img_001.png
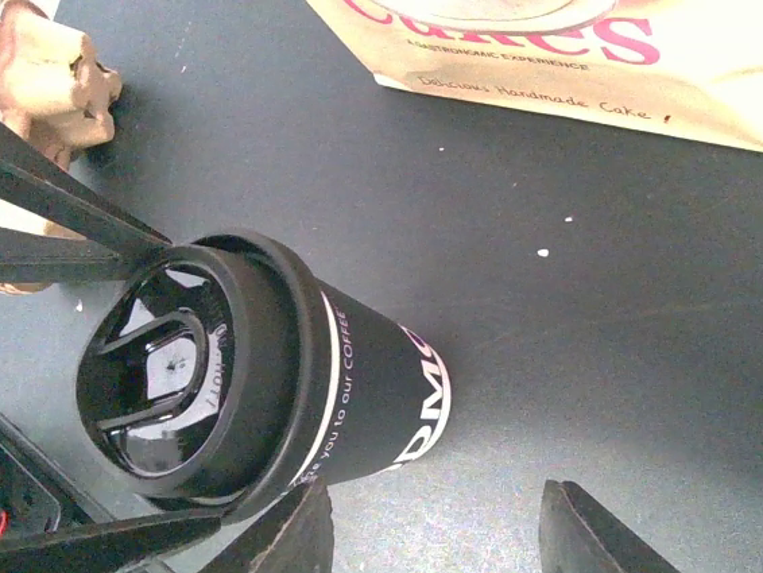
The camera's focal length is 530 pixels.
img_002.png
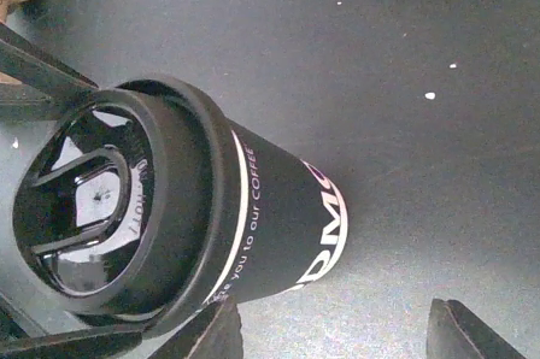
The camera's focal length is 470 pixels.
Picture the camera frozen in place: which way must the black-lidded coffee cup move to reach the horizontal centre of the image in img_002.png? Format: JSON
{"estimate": "right"}
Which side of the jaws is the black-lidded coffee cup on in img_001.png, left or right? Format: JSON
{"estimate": "left"}
